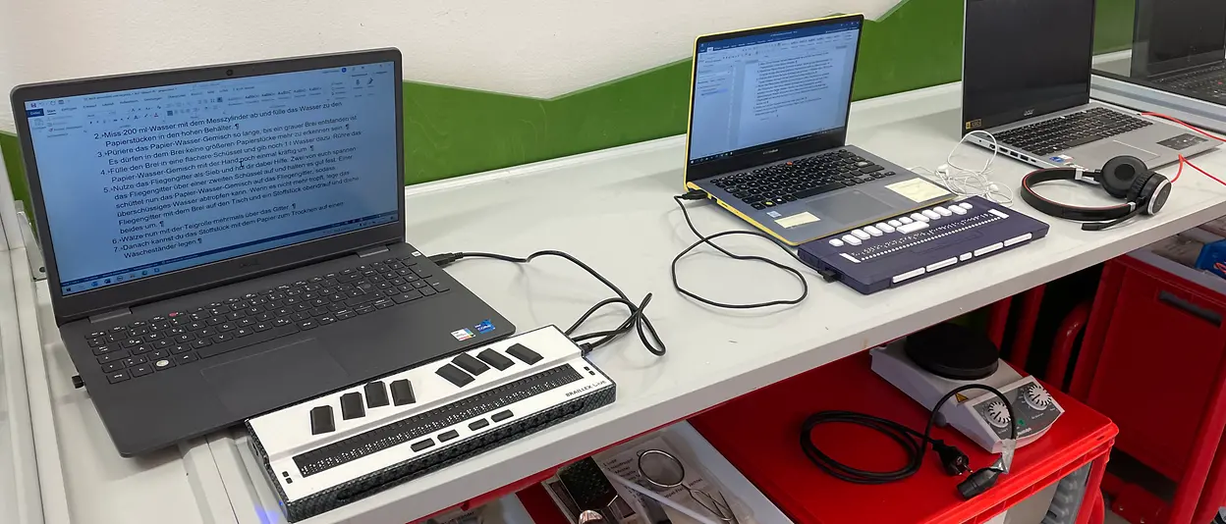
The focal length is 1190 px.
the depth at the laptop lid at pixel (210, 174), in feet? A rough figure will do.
4

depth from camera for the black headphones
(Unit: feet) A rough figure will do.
5

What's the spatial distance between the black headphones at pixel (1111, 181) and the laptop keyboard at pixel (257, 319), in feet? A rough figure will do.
3

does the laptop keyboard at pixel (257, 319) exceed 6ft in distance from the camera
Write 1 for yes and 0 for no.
0

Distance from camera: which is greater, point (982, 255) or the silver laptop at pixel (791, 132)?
silver laptop at pixel (791, 132)

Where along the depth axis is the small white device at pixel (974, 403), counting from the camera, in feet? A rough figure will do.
5

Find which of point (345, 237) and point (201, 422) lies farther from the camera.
point (345, 237)

